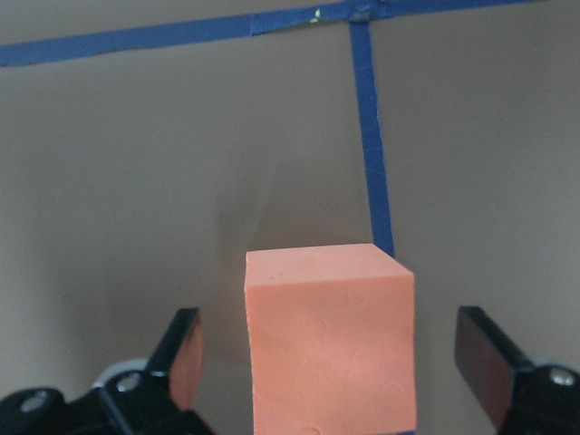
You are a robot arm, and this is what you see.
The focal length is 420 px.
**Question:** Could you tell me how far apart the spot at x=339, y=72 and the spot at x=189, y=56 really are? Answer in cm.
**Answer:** Around 6.9 cm.

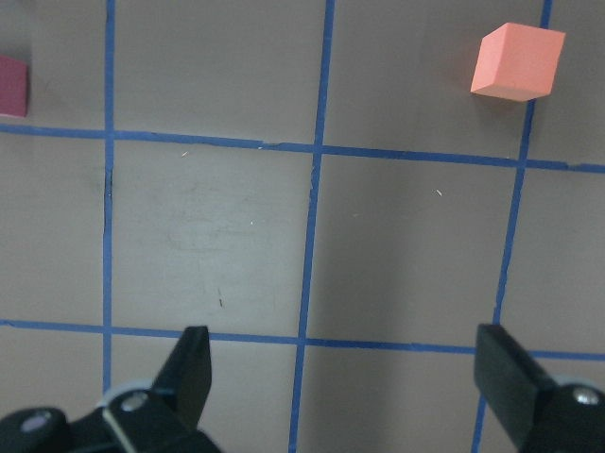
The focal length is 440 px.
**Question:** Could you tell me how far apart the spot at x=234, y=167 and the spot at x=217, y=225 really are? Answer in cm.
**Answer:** Around 7.1 cm.

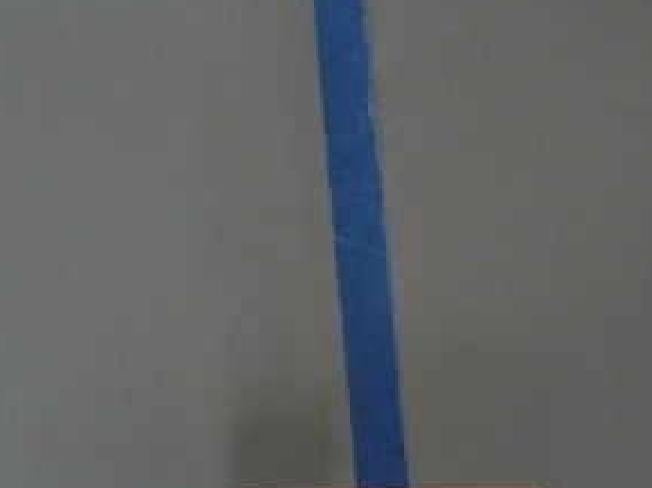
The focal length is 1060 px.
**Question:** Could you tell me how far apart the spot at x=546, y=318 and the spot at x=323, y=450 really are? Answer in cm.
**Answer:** Around 4.8 cm.

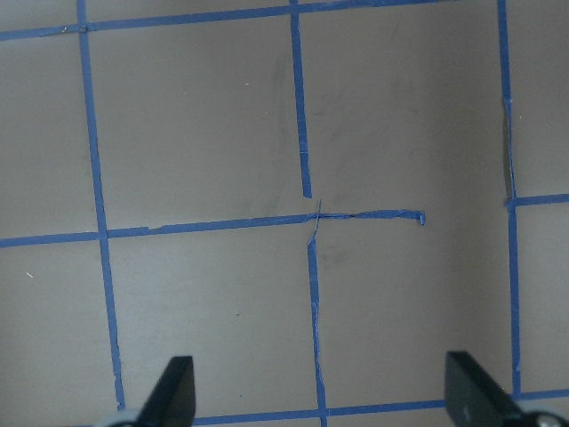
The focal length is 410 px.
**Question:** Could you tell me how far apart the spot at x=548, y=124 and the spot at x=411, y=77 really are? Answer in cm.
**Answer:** Around 16.8 cm.

